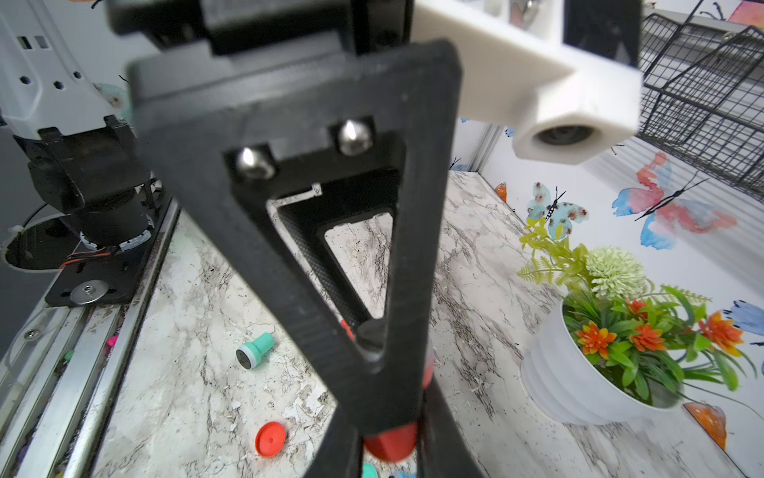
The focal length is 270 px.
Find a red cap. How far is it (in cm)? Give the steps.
Position in the image: (271, 435)
Edges: (257, 433), (283, 445)
Size in the image = sqrt((283 - 257)^2 + (445 - 433)^2) = 29 px
Physical size ≈ 2.8 cm
Distance = focal length * physical size / size in the image = 270 * 2.8 / 29 = 26.1 cm
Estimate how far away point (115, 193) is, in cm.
29.5
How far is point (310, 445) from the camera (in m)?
0.261
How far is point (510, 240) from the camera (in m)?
0.593
